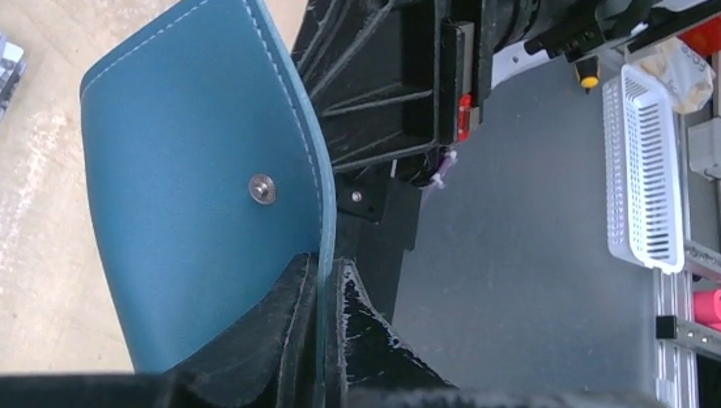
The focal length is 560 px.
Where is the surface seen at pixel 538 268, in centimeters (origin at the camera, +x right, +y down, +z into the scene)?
(20.3, 7.3, 64.4)

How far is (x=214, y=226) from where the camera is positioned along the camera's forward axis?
15.0 centimetres

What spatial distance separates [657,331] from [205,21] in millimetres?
749

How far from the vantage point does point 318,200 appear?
0.445 ft

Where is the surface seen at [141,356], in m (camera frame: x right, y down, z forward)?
(-0.063, 0.044, 0.163)

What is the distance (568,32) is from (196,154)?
24.4 cm

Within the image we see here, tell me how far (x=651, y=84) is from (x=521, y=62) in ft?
1.409

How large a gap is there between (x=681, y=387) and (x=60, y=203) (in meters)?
0.741

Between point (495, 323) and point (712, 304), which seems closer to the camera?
point (495, 323)

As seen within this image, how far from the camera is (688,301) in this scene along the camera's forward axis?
30.73 inches

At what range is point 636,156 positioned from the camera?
78.0 centimetres

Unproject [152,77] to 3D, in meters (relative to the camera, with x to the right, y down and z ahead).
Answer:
(-0.057, -0.034, 0.150)

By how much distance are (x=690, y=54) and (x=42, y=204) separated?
84.7 centimetres

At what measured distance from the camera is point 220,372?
0.076 metres

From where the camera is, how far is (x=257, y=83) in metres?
0.139

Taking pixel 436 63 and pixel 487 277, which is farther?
pixel 487 277

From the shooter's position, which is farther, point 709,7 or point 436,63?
point 709,7

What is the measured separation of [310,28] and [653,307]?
2.256ft

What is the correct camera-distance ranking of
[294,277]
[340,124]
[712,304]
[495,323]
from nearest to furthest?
[294,277], [340,124], [495,323], [712,304]

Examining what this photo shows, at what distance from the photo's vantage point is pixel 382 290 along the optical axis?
52.7 centimetres

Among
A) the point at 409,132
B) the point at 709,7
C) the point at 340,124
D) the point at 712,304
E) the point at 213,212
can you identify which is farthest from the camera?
the point at 712,304

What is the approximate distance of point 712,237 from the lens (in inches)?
93.30

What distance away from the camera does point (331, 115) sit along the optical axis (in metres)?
0.206
